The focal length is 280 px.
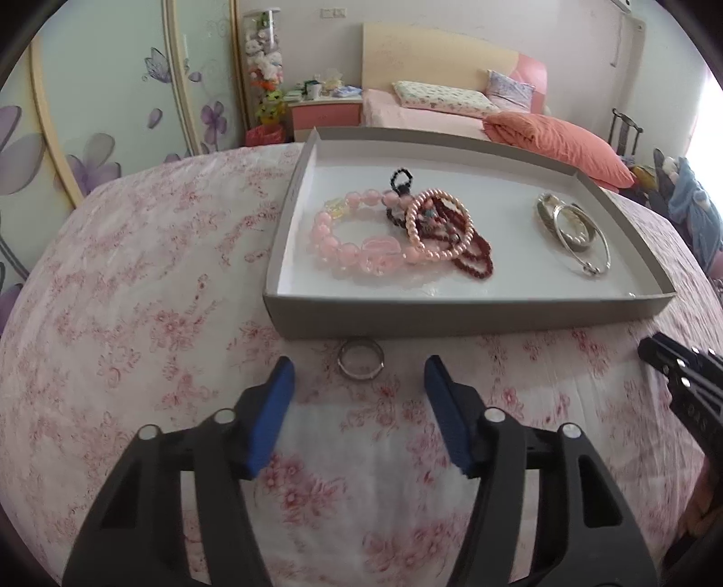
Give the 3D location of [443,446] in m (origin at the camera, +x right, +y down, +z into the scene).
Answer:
(0.037, 0.067, 0.106)

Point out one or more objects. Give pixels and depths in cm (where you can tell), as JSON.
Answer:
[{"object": "silver ring", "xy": [360, 365]}, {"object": "shallow grey tray", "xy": [452, 316], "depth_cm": 12.0}]

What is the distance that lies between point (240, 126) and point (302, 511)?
224.9cm

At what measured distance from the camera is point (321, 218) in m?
0.178

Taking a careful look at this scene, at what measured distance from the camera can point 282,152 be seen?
0.900 ft

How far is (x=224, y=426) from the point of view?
0.222 feet

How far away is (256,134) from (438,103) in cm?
118.4

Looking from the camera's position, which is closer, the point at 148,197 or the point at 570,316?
the point at 570,316

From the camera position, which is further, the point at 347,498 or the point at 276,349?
the point at 276,349

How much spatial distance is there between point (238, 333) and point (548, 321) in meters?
0.171

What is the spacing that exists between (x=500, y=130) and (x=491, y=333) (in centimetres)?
141.0

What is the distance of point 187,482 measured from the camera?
0.087 metres

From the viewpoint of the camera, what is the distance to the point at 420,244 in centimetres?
15.5

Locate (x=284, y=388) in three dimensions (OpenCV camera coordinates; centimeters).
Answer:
(-2.9, 3.7, 10.1)

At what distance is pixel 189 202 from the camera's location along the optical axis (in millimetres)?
216

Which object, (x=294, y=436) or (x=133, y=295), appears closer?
(x=294, y=436)

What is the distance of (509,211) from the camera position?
8.44 inches

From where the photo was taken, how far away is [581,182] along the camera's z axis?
24.7cm
